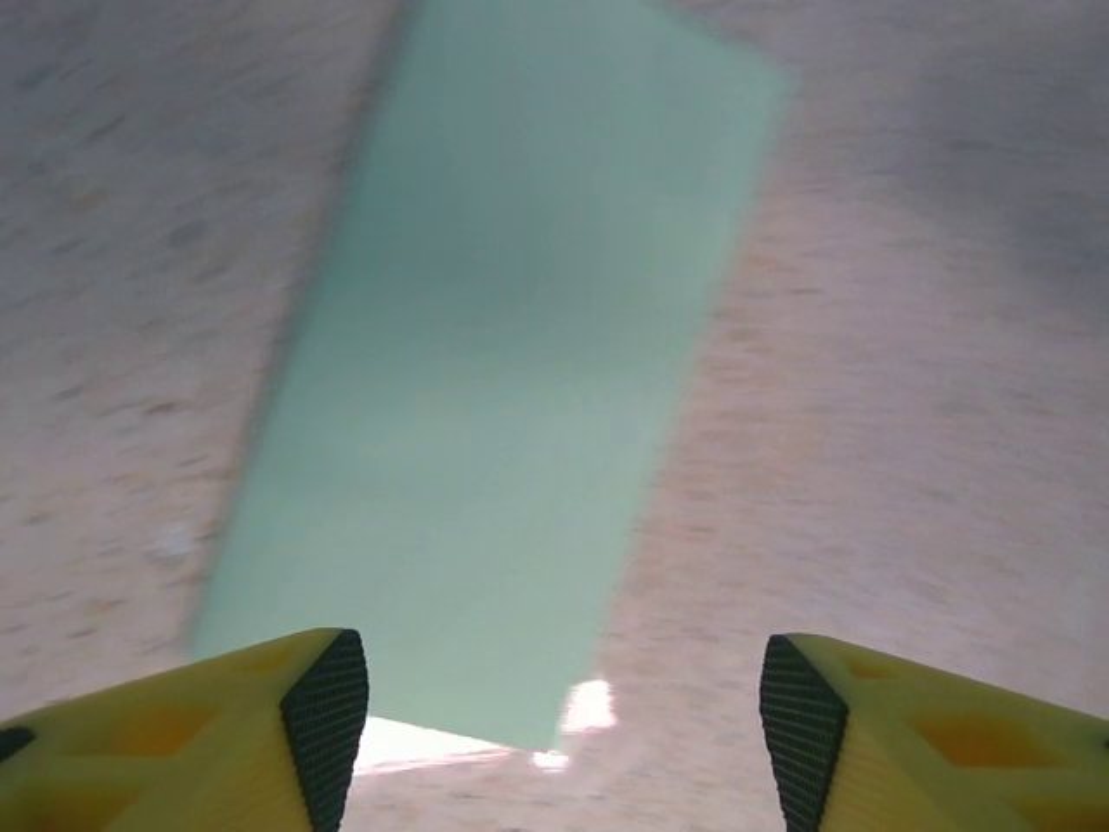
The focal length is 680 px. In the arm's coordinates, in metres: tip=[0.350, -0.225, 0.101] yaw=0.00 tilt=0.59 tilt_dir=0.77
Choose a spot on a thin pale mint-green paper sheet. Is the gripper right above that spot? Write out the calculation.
Thin pale mint-green paper sheet: pixel (529, 252)
Where the gripper would land: (415, 524)
Gap right in the picture ≈ 0.032 m
Gap up in the picture ≈ 0.071 m
Picture right, in the arm's axes = (cos(yaw), sin(yaw)) = (cos(0.00), sin(0.00)) = (1.000, 0.000)
Picture up, in the arm's axes = (-sin(yaw), cos(yaw)) = (0.000, 1.000)
Move = gap right × picture right + gap up × picture up = 0.032 × (1.000, 0.000) + 0.071 × (0.000, 1.000) = (0.032, 0.071) m
Goal = tip + move = (0.350, -0.225) + (0.032, 0.071) = (0.382, -0.154) m
Distance to move = √(0.032² + 0.071²) = 0.078 m
Lined up (within 0.02 m)? 0.078 ≥ 0.02, so no
